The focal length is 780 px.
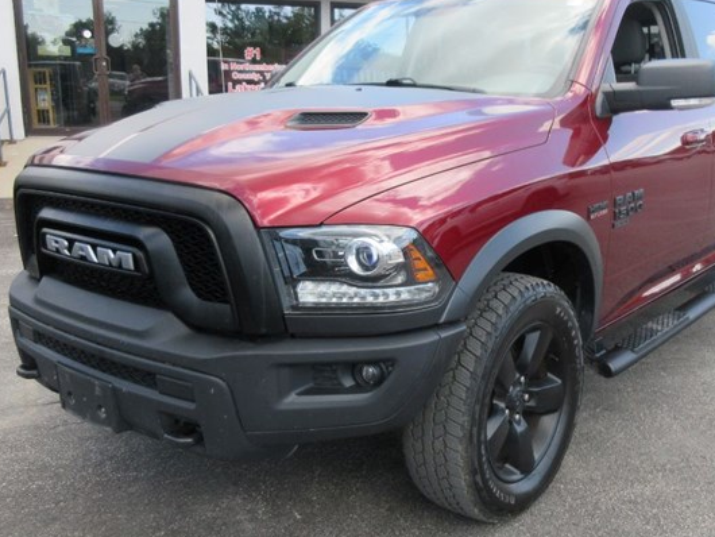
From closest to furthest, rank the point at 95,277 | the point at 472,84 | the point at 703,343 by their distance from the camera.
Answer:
the point at 95,277 → the point at 472,84 → the point at 703,343

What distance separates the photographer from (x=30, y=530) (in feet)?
8.99

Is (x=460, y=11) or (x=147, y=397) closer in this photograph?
(x=147, y=397)

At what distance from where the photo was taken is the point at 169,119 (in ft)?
9.03

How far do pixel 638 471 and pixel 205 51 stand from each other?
12088mm

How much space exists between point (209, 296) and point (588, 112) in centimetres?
159

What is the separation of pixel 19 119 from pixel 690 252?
12.0 meters

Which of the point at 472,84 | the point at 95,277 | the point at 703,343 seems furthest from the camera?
the point at 703,343

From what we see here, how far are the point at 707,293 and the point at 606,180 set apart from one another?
162 centimetres

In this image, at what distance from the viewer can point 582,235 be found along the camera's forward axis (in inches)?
108

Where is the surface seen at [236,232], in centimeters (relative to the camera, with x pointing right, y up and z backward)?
(-32, 9, -207)

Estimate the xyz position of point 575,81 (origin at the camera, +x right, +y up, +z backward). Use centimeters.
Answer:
(82, 70, -287)

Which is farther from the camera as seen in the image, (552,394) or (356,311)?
(552,394)

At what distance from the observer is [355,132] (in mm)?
2409

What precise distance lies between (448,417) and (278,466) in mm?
1035

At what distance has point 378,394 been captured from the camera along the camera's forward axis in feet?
7.13

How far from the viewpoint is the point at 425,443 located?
95.2 inches

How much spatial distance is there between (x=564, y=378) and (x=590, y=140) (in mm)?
884

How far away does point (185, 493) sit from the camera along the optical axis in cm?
295

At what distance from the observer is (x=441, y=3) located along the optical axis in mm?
3625

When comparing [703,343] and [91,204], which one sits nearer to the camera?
[91,204]

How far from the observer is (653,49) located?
371 centimetres

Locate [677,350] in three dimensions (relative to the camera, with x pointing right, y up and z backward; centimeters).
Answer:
(184, -47, -436)
